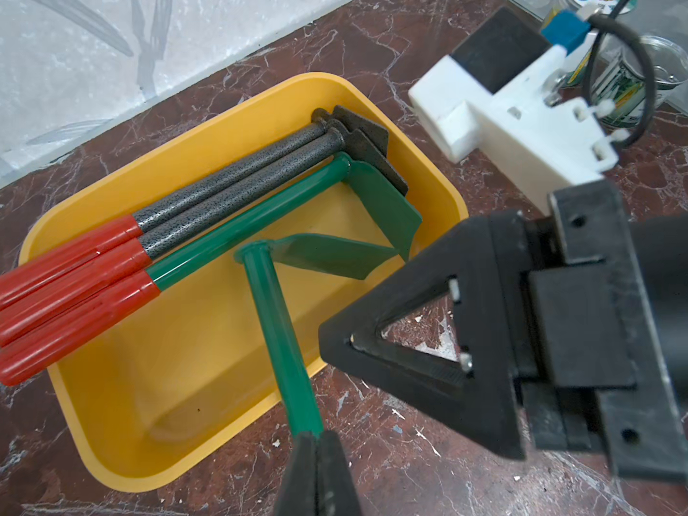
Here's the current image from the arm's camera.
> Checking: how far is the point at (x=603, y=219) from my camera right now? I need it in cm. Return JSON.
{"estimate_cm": 8.3}
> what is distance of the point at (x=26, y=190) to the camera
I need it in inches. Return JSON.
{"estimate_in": 14.2}
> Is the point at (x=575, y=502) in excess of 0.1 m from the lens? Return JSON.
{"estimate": true}
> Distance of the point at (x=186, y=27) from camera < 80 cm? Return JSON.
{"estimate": true}
